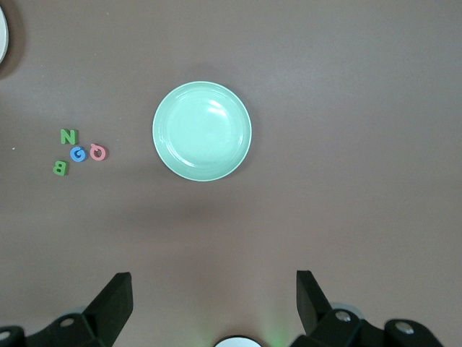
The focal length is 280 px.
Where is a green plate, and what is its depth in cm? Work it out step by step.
Pixel: (201, 131)
Edge pixels: (202, 81), (202, 181)
Size in pixels = 181 - 81 = 100 px
Actual size ≈ 20.0 cm
Distance = focal length · actual size / size in pixels = 280 · 20.0 / 100 = 56.0 cm
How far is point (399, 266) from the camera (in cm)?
63.4
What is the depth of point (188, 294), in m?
0.657
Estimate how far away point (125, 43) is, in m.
0.550
